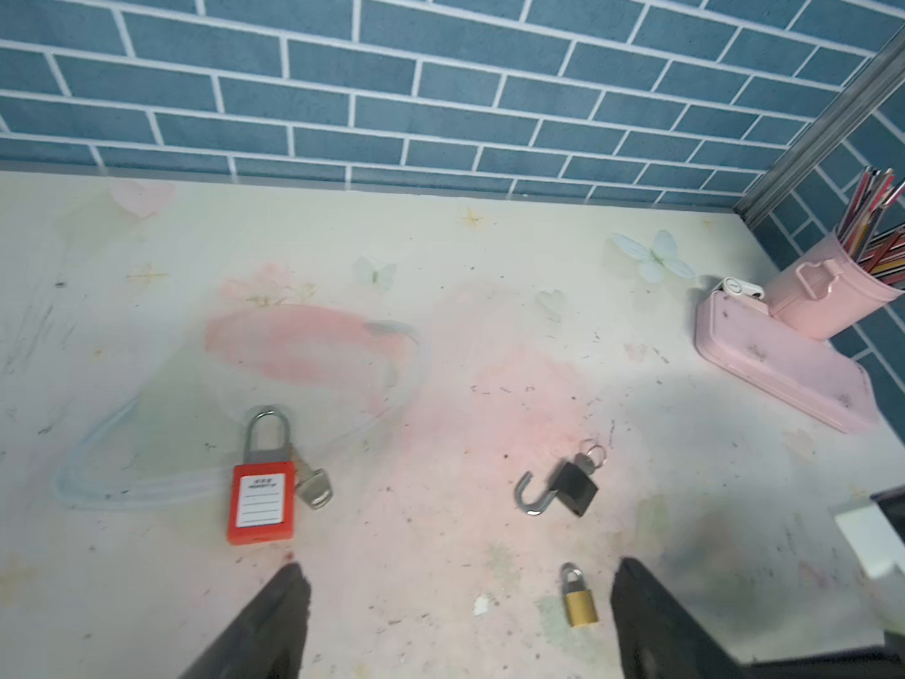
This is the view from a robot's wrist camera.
Rotate the picture 90 degrees clockwise: which edge, bottom or top, is the red padlock near (x=259, y=513) now closer to?
(1) bottom
(2) top
(2)

With left and right reversed by mistake, which of the brass padlock near (x=581, y=608) or the red padlock near (x=259, y=513) would be picked as 'the one on the left'?
(1) the brass padlock
(2) the red padlock
(1)

To tap the brass padlock near (x=581, y=608) on the edge nearest to the gripper, which edge should the gripper aim for, right or left as seen by the camera?
(1) left
(2) right
(1)

